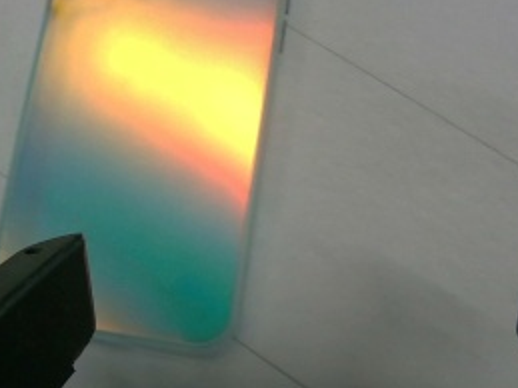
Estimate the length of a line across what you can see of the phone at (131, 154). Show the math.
True size ≈ 7.9 cm
Edge pixels: (19, 135), (256, 175)
Apparent size = sqrt((256 - 19)^2 + (175 - 135)^2) = 240 px
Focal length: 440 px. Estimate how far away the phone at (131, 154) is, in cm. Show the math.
Distance from the camera = focal length * true size / apparent size = 440 * 7.9 / 240 = 14.5 cm
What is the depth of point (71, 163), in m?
0.140
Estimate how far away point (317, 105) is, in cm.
14.0
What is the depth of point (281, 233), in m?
0.136
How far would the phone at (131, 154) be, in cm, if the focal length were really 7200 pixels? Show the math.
Distance from the camera = focal length * true size / apparent size = 7200 * 7.9 / 240 = 237.0 cm
